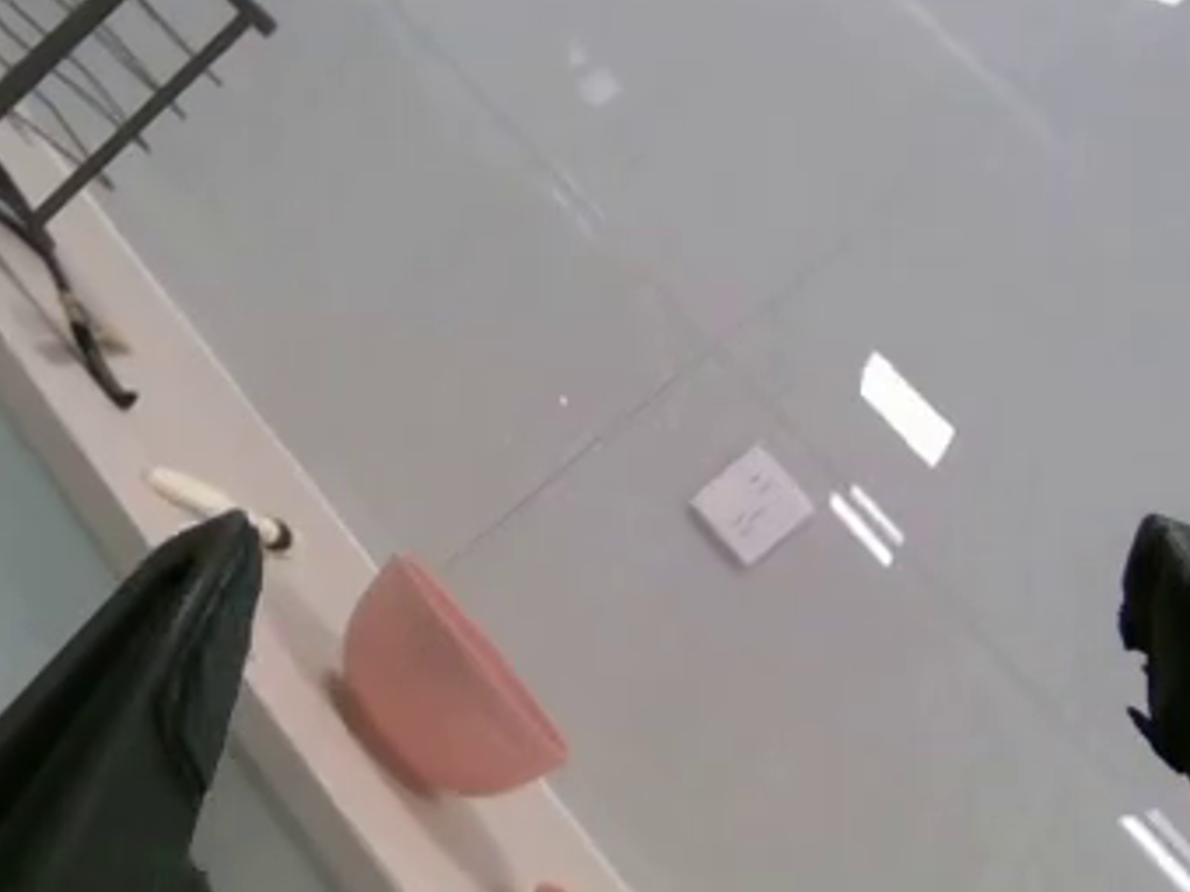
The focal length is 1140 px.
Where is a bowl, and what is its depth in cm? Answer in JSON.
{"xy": [442, 690], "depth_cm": 54.5}
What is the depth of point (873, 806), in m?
0.992
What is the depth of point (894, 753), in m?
0.996
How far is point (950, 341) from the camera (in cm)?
105.4
